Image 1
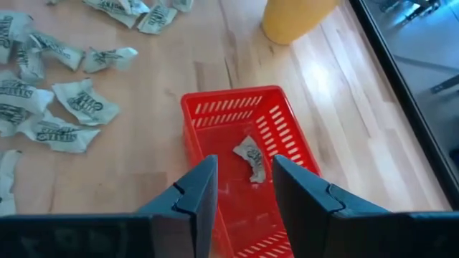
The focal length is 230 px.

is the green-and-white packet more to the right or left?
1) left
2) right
1) left
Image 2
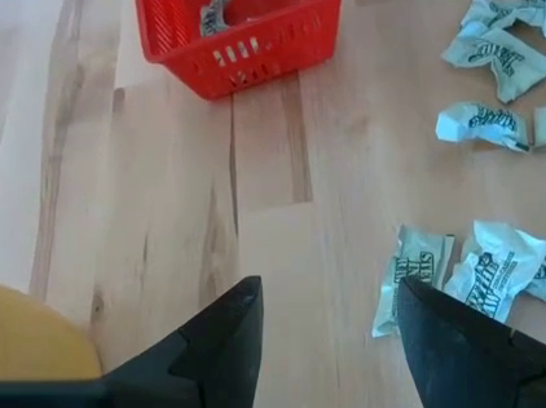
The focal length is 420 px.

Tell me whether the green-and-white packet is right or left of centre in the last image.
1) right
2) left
1) right
